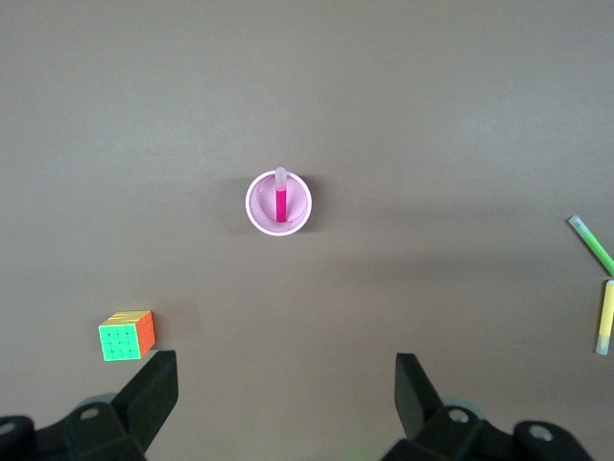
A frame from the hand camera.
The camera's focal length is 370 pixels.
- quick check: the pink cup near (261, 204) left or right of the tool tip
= left
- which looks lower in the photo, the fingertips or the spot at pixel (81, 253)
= the fingertips
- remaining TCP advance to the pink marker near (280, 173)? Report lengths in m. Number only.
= 0.329
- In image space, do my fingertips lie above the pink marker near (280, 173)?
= no
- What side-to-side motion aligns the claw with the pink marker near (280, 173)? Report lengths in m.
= 0.028 to the left
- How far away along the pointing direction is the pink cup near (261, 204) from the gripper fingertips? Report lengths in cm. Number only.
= 43.1
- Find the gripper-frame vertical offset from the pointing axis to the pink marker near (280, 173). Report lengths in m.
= 0.113 up
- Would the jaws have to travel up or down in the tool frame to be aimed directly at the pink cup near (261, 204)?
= up
